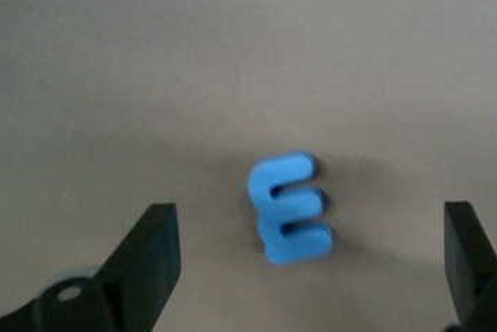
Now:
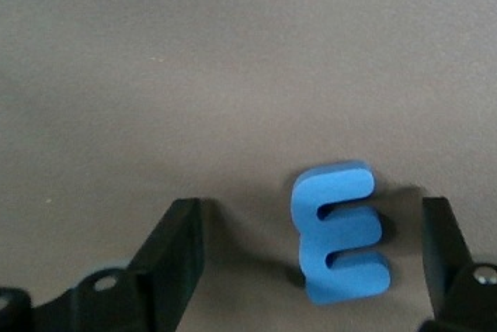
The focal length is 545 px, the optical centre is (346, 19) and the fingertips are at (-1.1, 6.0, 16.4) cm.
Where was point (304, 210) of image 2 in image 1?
[259, 191]
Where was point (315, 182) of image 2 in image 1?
[267, 168]
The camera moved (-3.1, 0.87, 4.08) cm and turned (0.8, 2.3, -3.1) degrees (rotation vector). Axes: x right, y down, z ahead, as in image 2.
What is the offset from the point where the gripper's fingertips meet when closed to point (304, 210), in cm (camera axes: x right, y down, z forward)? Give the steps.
Match in image 1: (259, 191)
Lens distortion: small
With the camera's turn undone = (259, 191) rotated by (-0.8, -2.3, 3.1) degrees = (226, 195)
Shift in x = 226 − 304 = -78 px
Pixels from centre = 226 − 346 = -120 px
Depth = (focal length × move right − pixels from centre × move ahead) ÷ shift = (545 × (-3.1) − (-120) × 4.08) ÷ (-78) = (-1689.5 − (-489.6)) ÷ (-78) = -1199.9 ÷ (-78) = 15.4 cm
Right of the camera = (x − centre x) × depth ÷ focal length = (304 − 346) × 15.4 ÷ 545 = -1.2 cm
Down from the camera = (y − centre y) × depth ÷ focal length = (210 − 19) × 15.4 ÷ 545 = 5.4 cm
Offset = (right, down, depth) − fingertips = (-1.2, 5.4, 15.4) − (-1.1, 6.0, 16.4) = (-0.1, -0.6, -1.0) cm
Would the fingertips close on that exact spot? yes
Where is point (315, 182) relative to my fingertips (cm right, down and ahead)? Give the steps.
Match in image 1: (267, 168)
Lens distortion: small
With the camera's turn undone = (267, 168) rotated by (-0.8, -2.3, 3.1) degrees = (236, 172)
Shift in x = 236 − 315 = -79 px
Pixels from centre = 236 − 346 = -110 px
Depth = (focal length × move right − pixels from centre × move ahead) ÷ shift = (545 × (-3.1) − (-110) × 4.08) ÷ (-79) = (-1689.5 − (-448.8)) ÷ (-79) = -1240.7 ÷ (-79) = 15.7 cm
Right of the camera = (x − centre x) × depth ÷ focal length = (315 − 346) × 15.7 ÷ 545 = -0.9 cm
Down from the camera = (y − centre y) × depth ÷ focal length = (182 − 19) × 15.7 ÷ 545 = 4.7 cm
Offset = (right, down, depth) − fingertips = (-0.9, 4.7, 15.7) − (-1.1, 6.0, 16.4) = (0.2, -1.3, -0.7) cm
Would the fingertips close on that exact spot? maybe
